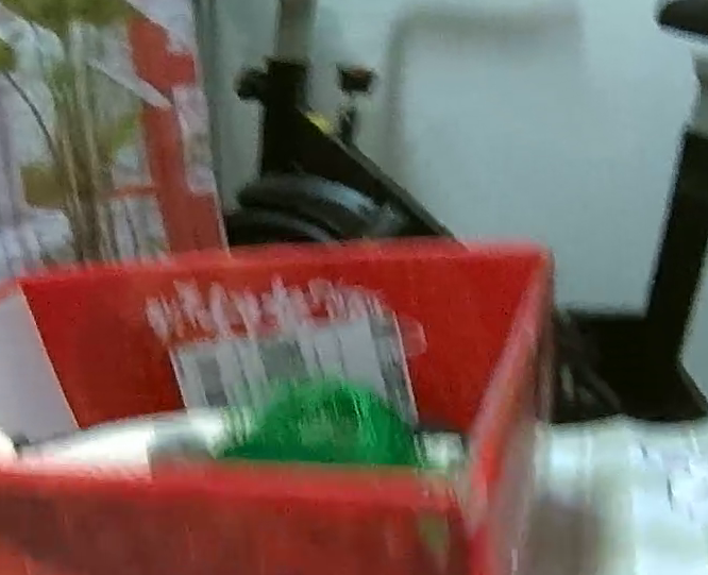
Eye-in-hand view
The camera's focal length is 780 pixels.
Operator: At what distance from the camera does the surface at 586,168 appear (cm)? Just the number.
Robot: 121.2
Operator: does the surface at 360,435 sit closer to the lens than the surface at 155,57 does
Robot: yes
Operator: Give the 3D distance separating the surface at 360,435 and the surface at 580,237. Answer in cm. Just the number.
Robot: 104.0
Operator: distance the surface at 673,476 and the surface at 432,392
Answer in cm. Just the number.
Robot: 14.1
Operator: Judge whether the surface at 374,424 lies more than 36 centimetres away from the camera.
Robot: no
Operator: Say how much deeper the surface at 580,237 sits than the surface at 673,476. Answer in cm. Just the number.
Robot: 84.5
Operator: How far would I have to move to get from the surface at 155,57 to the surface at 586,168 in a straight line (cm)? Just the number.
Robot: 66.3
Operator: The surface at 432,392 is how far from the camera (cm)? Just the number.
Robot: 38.8
